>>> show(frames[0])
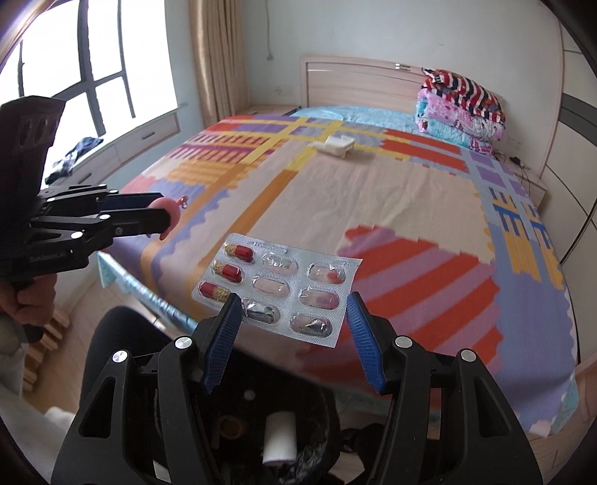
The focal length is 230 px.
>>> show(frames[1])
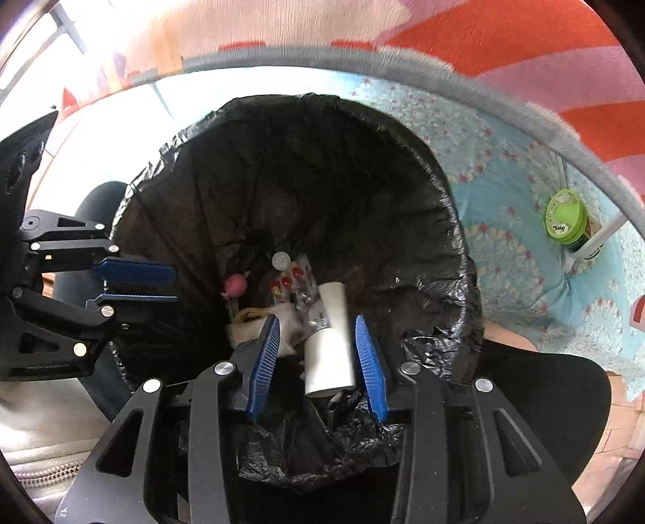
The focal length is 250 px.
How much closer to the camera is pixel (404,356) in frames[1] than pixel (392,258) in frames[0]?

5.0 inches

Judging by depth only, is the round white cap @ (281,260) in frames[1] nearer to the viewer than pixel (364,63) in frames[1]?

no

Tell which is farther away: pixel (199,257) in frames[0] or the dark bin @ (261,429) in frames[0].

the dark bin @ (261,429) in frames[0]

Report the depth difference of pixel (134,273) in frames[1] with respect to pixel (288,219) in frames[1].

approximately -5.3 inches

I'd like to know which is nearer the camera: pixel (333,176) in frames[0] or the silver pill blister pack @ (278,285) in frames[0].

the silver pill blister pack @ (278,285) in frames[0]

